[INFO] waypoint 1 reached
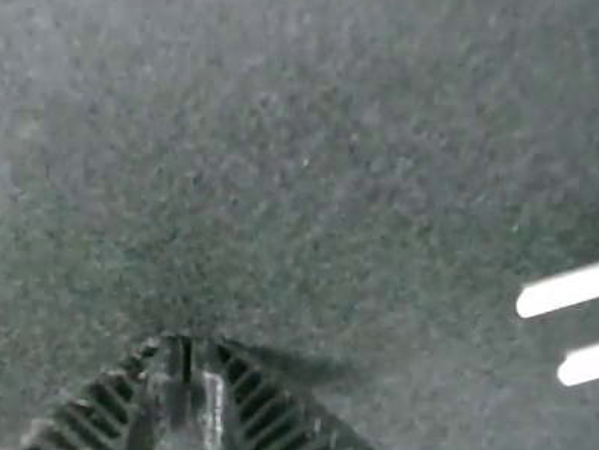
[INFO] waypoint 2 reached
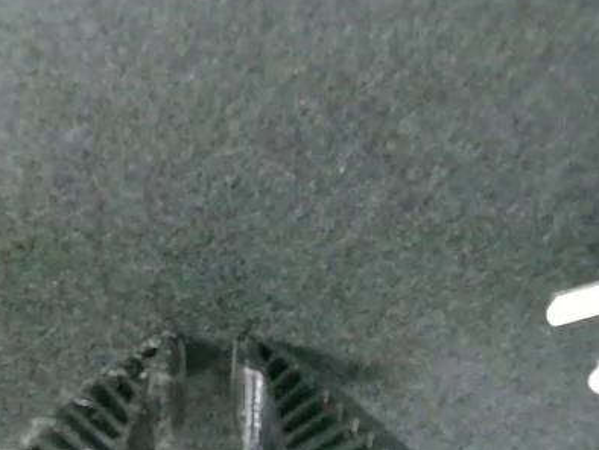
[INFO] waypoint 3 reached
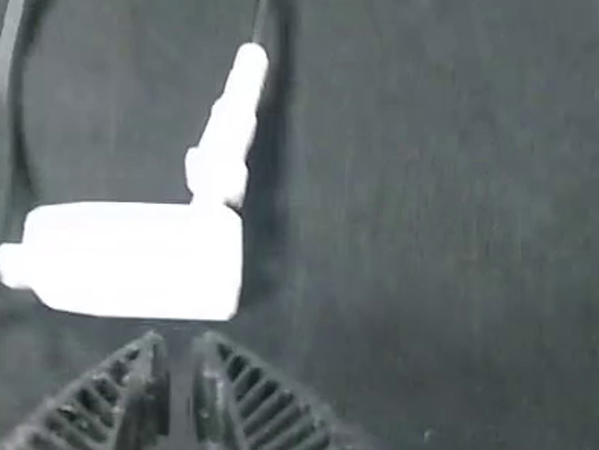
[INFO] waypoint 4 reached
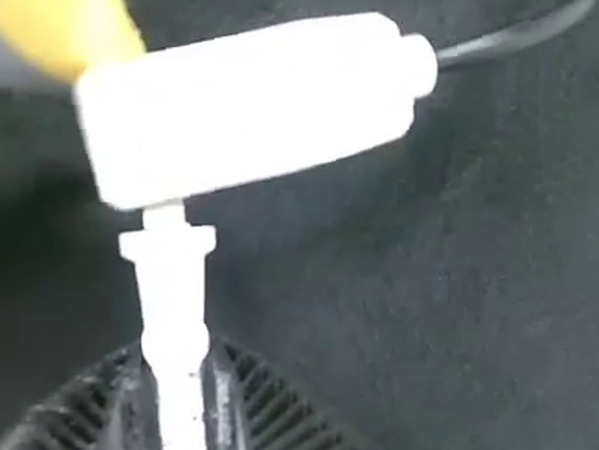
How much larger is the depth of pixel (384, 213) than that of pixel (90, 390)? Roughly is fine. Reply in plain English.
I'd say 86 mm.
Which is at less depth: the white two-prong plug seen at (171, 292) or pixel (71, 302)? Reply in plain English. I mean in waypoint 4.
Looks like the white two-prong plug seen at (171, 292).
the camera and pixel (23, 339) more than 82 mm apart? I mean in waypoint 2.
Yep
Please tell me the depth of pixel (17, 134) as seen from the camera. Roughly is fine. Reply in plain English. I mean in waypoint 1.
Estimated at 97 mm.
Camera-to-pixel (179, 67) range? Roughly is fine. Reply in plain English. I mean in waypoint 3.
It's roughly 192 mm from the lens.
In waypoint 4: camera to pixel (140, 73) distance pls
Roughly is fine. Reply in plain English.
89 mm or so.
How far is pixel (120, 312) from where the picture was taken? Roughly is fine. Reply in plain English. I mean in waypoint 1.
About 109 mm from the camera.
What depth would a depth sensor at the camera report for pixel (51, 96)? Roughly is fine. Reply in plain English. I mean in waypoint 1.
95 mm, roughly.
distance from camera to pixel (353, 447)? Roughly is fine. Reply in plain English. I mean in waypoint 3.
It's 98 mm away.
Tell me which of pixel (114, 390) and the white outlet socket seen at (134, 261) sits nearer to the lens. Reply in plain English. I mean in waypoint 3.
It's pixel (114, 390).
